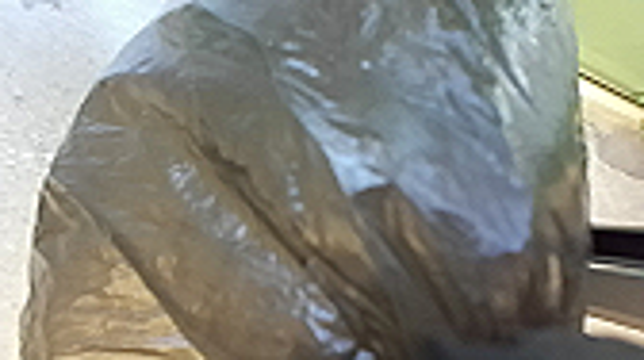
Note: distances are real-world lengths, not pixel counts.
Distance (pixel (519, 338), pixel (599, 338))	41 millimetres
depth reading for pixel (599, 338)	69 millimetres
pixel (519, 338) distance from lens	106 millimetres
